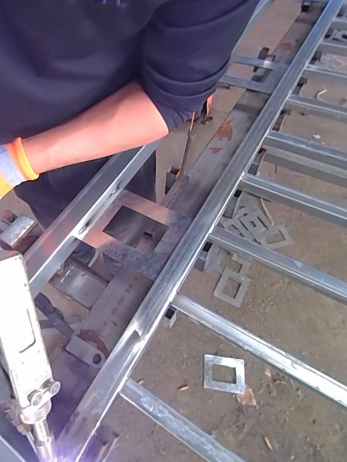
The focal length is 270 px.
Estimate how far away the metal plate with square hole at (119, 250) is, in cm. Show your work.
Edge pixels: (105, 212), (171, 252)
Actual size ≈ 12.5 cm
Size in the image = sqrt((171 - 105)^2 + (252 - 212)^2) = 77 px
Depth = focal length * actual size / size in the image = 270 * 12.5 / 77 = 43.8 cm
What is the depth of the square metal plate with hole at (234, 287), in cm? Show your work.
Edge pixels: (238, 272), (225, 302)
Actual size ≈ 14.5 cm
Size in the image = sqrt((238 - 225)^2 + (302 - 272)^2) = 33 px
Depth = focal length * actual size / size in the image = 270 * 14.5 / 33 = 118.6 cm
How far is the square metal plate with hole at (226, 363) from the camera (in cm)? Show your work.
Edge pixels: (202, 374), (245, 374)
Actual size ≈ 16.5 cm
Size in the image = 245 - 202 = 43 px
Depth = focal length * actual size / size in the image = 270 * 16.5 / 43 = 103.6 cm
